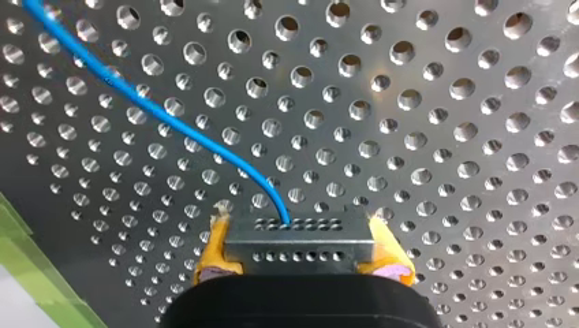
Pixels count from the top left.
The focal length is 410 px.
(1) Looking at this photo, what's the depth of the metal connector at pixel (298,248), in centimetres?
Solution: 11.3 cm
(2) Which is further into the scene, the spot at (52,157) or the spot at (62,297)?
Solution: the spot at (62,297)
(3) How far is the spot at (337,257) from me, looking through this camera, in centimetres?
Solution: 11.6 cm
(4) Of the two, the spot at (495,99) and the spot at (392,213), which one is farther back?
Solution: the spot at (392,213)
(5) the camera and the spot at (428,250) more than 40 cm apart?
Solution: no
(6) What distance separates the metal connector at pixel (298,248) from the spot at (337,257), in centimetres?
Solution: 1.2 cm
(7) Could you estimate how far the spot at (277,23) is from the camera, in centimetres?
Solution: 15.8 cm
